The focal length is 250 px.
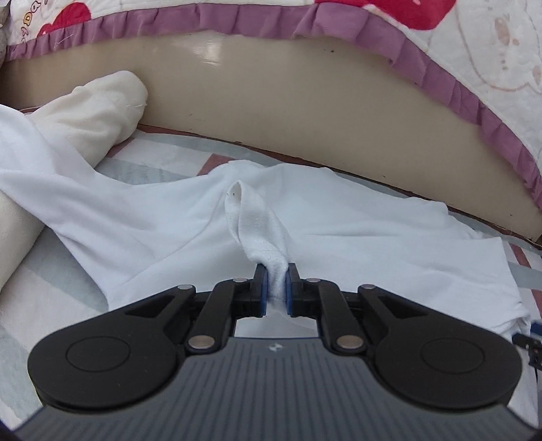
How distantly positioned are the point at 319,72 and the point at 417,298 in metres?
0.296

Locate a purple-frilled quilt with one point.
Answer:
(474, 51)

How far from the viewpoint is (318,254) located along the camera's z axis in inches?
8.58

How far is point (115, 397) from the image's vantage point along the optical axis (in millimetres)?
35

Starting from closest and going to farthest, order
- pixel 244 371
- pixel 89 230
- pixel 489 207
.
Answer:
pixel 244 371 → pixel 89 230 → pixel 489 207

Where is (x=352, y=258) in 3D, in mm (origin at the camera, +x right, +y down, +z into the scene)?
(72, 42, 222)

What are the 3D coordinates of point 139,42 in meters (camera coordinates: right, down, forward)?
(-0.208, -0.263, 0.284)

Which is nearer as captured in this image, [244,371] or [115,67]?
[244,371]

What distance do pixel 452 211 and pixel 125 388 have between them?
20.03 inches

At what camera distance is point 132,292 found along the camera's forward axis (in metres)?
0.157

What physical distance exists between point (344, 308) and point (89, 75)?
0.517 m

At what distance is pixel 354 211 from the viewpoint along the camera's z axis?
291mm

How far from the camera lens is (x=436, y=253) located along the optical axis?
0.261 m

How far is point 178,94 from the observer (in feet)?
1.122

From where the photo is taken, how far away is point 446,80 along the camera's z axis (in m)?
0.254

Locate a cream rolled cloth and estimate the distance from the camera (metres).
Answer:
(98,112), 0.249 metres

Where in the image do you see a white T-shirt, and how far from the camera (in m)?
(356, 217), 0.282 m

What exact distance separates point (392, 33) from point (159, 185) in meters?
0.313

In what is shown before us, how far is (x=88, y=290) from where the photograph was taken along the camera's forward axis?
0.542ft

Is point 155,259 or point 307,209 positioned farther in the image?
point 307,209
